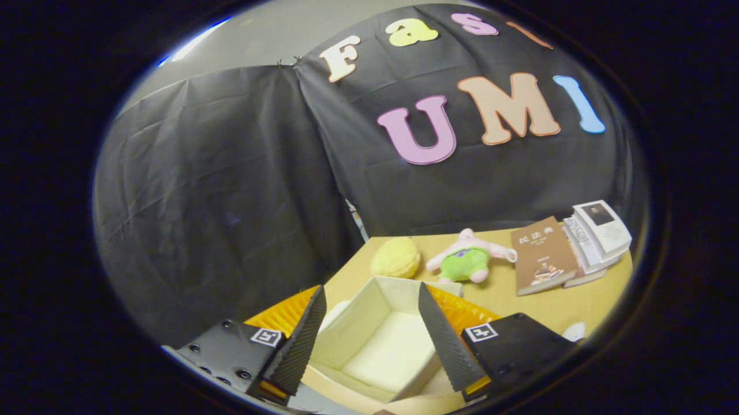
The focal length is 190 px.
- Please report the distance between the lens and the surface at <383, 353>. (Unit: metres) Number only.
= 0.321
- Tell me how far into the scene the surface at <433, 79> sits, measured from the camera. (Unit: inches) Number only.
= 21.9
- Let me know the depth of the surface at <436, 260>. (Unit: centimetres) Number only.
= 52.2
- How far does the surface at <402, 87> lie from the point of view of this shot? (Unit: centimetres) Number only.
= 64.5
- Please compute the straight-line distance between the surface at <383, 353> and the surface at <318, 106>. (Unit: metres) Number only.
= 1.244
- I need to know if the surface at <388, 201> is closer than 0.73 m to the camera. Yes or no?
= No.
